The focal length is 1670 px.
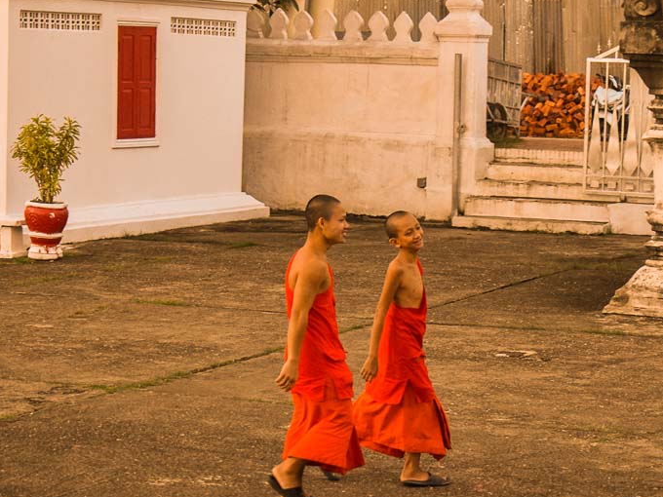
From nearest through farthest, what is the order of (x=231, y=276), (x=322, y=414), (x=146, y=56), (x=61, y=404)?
(x=322, y=414), (x=61, y=404), (x=231, y=276), (x=146, y=56)

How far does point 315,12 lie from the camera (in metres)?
22.9

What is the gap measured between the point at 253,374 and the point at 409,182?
8.82 meters

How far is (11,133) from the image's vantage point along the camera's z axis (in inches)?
572

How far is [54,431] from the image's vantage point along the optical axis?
7.90 meters

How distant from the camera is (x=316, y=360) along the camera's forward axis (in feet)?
21.8

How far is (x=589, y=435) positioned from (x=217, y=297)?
4749 mm

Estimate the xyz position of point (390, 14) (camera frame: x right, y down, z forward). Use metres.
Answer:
(0.99, -3.92, 27.96)

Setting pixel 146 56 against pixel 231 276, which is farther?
pixel 146 56

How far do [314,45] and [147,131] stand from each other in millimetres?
2765

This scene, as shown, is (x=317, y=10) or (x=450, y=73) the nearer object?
(x=450, y=73)

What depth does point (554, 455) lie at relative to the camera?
7513 mm

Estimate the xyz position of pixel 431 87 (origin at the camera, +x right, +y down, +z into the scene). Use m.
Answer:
(1.06, -1.71, 17.73)

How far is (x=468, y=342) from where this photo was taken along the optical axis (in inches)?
410

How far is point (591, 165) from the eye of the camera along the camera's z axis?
670 inches

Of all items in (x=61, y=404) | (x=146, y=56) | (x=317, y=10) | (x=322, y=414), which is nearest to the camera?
(x=322, y=414)

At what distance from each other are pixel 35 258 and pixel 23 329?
3282 mm

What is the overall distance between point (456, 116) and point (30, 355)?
336 inches

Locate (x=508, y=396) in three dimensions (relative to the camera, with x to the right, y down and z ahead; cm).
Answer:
(93, 78, 879)

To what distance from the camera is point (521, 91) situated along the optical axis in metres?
22.6

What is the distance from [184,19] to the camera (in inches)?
663

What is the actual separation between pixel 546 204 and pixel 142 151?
13.6 feet

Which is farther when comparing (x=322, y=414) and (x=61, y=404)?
(x=61, y=404)
